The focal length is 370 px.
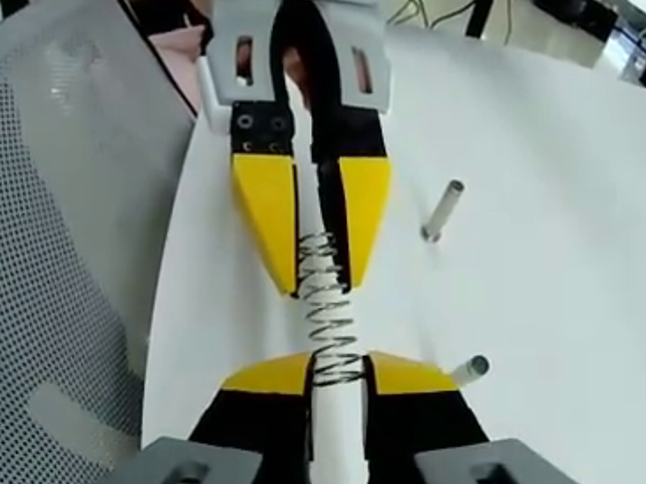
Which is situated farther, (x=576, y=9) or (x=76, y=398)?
(x=576, y=9)

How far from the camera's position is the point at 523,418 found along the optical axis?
0.205 metres

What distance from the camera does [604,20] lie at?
3109mm

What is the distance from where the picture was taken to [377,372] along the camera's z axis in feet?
0.322

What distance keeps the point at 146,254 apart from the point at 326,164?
7.23 inches

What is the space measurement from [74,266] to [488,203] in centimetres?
33.1

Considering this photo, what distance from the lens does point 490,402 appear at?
0.212 meters

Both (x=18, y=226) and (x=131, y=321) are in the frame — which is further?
(x=131, y=321)

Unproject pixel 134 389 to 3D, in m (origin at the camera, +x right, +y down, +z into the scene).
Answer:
(-0.125, 0.103, 0.215)

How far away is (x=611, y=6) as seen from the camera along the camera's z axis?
3.063 metres

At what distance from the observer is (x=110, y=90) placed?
0.229 m

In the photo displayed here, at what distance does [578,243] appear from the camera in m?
0.299

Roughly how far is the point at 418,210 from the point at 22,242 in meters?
0.284

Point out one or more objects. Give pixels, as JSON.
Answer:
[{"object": "spring", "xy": [324, 307]}]

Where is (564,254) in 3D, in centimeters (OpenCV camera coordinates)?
(21.9, 1.8, 29.0)

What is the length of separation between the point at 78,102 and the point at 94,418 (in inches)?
8.04

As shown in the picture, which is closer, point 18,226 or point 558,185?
point 18,226

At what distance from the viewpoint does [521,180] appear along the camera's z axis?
1.117 ft
